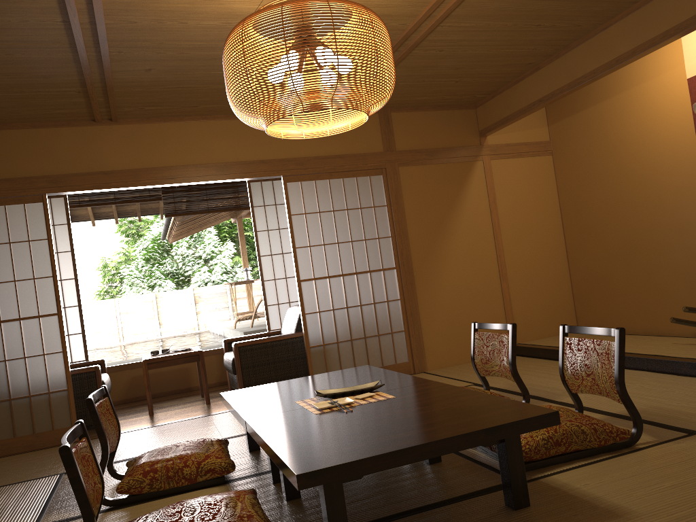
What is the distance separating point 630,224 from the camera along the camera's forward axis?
5.38 metres

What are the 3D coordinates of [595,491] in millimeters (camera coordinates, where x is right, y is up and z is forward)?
(949, -838, 2309)

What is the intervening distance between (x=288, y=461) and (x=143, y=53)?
2813mm

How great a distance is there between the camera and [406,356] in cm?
916

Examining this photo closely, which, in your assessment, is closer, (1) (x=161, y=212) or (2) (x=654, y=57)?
(2) (x=654, y=57)

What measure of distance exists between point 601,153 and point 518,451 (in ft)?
13.6

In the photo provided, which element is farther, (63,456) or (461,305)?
(461,305)

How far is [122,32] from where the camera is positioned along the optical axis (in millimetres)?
3404

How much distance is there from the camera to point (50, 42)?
3.40 m

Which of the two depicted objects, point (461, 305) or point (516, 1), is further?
point (461, 305)

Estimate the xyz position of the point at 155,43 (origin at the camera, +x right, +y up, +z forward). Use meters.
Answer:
(-1.15, 1.37, 3.60)

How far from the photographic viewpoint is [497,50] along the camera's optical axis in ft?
14.9

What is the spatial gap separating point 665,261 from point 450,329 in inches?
75.7

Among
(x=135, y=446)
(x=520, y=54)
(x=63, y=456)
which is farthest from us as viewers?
(x=520, y=54)

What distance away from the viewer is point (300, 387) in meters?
3.55

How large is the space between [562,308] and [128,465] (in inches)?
177

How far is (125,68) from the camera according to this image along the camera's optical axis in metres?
3.90

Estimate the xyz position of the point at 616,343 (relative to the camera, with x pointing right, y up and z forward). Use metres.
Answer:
(1.24, -0.33, 2.79)

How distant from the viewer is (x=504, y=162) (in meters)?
6.05

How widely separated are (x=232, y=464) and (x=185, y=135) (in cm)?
303

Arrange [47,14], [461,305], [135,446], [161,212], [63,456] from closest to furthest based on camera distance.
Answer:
[63,456] < [47,14] < [135,446] < [461,305] < [161,212]

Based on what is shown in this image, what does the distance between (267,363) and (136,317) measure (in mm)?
7537

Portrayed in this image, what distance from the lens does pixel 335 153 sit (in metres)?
5.47
